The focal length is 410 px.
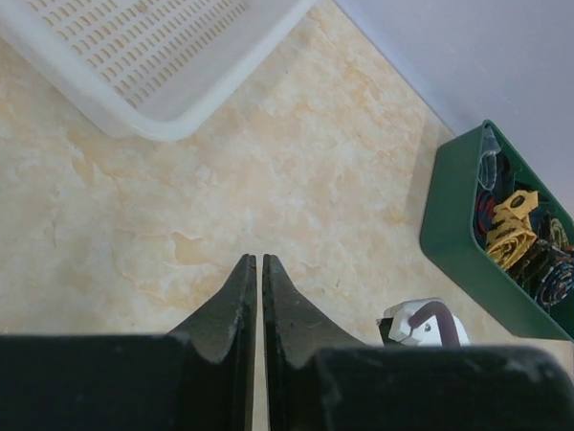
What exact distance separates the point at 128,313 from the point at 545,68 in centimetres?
67.6

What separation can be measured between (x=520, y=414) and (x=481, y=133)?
26.02 inches

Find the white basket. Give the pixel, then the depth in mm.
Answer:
[164, 125], 270 mm

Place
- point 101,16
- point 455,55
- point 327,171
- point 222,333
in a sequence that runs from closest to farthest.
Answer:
point 222,333 < point 101,16 < point 327,171 < point 455,55

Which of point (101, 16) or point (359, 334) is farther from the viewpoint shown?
point (359, 334)

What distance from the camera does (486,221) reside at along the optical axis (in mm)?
574

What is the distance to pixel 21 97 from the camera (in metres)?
0.313

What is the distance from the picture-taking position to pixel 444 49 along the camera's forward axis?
666mm

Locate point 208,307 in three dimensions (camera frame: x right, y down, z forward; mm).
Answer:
(-18, 21, 94)

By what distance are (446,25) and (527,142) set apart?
272 millimetres

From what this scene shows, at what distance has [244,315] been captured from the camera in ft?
0.303

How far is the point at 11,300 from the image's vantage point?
0.913ft

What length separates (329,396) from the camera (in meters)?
0.032

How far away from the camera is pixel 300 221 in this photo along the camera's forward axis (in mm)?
468

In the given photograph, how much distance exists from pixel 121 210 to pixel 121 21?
0.604 feet

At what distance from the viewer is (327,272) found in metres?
0.475

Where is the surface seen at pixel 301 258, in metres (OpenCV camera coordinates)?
(0.015, 0.047, 0.457)

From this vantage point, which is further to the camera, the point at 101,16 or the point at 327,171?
the point at 327,171
